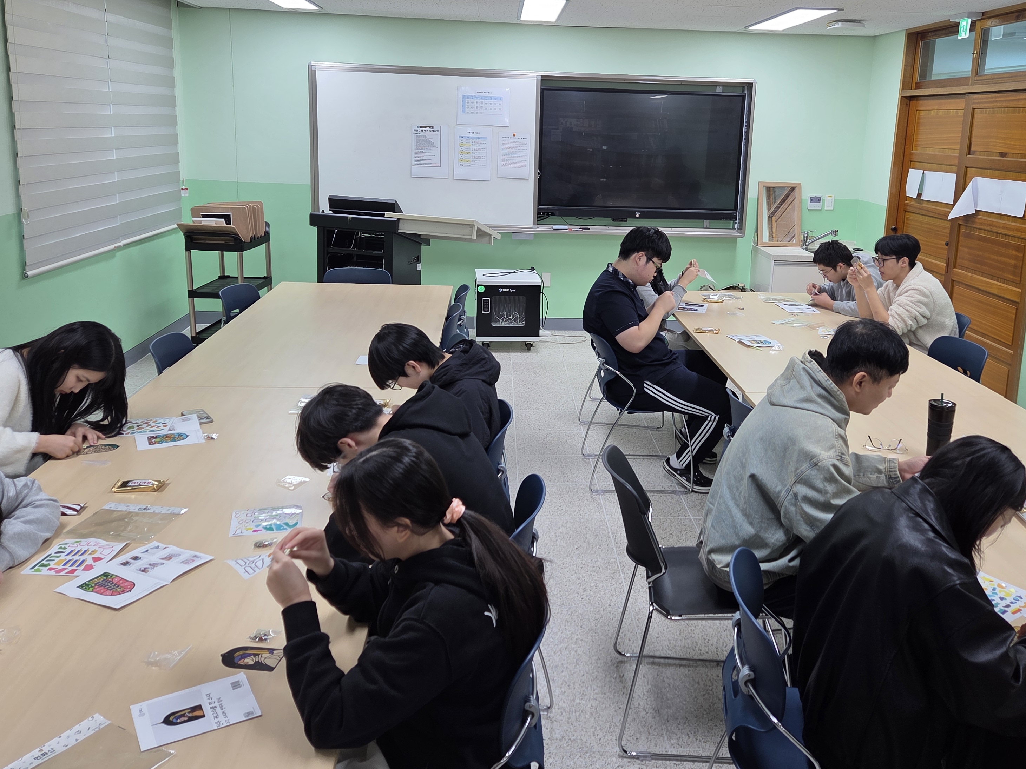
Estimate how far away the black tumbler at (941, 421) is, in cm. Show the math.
Edges: (943, 393), (939, 448)
True span ≈ 18.7 cm
Span in pixels = sqrt((943 - 939)^2 + (448 - 393)^2) = 55 px
Focal length ≈ 930 px
Depth = focal length * true span / span in pixels = 930 * 18.7 / 55 = 316.2 cm
